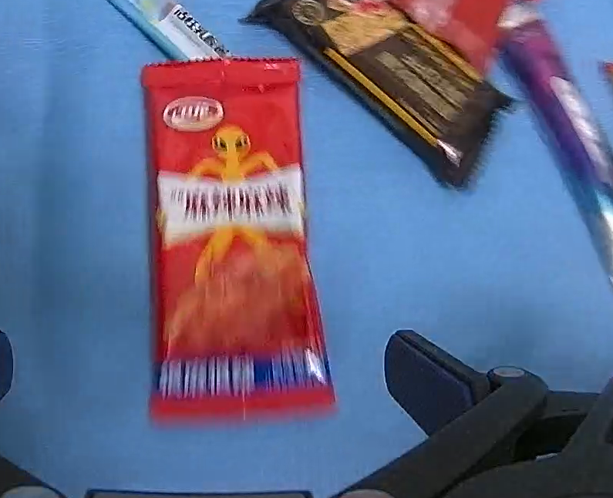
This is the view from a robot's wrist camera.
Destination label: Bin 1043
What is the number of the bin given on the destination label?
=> Bin 1043
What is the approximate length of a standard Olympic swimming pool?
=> A standard Olympic swimming pool is 50 metres long.
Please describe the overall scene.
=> Several wrapped items lie on a blue surface, including a red packet with a yellow-orange cartoon figure and a dark packet with a yellow stripe. Parts of other slender and colourful items are visible along the upper and right edges. Black gripper parts appear along the bottom of the view.
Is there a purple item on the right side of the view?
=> Yes, a purple item is visible on the right side.
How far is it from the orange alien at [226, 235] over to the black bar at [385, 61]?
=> roughly 9.9 centimetres
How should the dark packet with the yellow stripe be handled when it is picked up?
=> It should be gripped gently by its sides so that the wrapper and its contents are not crushed.
